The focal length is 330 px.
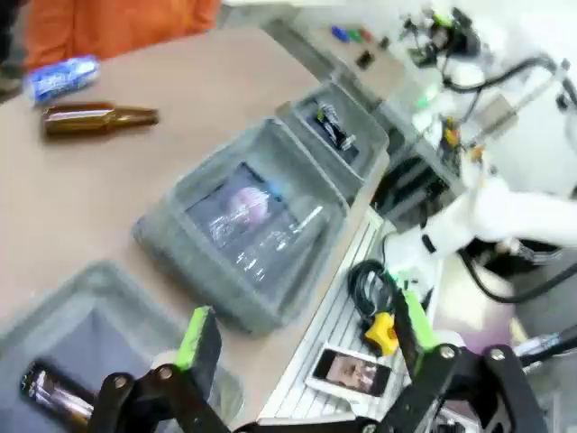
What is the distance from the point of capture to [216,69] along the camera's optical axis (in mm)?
677

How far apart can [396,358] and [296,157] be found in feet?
1.857

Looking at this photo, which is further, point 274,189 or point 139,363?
point 274,189

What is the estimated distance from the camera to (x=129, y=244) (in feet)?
1.280

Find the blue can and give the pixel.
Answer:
(62,77)

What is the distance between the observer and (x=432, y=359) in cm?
9.0

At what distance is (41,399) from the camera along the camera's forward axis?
0.212 m

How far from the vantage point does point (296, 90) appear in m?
0.835

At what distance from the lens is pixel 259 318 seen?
37.1 centimetres

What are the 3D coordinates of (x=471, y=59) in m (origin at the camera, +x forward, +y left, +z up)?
(0.535, -0.369, 0.327)

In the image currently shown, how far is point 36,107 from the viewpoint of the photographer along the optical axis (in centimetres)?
37.7

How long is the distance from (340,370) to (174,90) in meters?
0.633

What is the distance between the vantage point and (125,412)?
8.0cm

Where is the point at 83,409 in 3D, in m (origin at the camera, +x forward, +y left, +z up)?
(0.233, 0.198, -0.180)

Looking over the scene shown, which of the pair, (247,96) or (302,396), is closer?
(302,396)

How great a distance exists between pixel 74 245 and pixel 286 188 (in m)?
0.361

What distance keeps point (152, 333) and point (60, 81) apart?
1.303 feet

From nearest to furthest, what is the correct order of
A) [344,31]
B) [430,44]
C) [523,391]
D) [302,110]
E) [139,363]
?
1. [523,391]
2. [139,363]
3. [430,44]
4. [302,110]
5. [344,31]
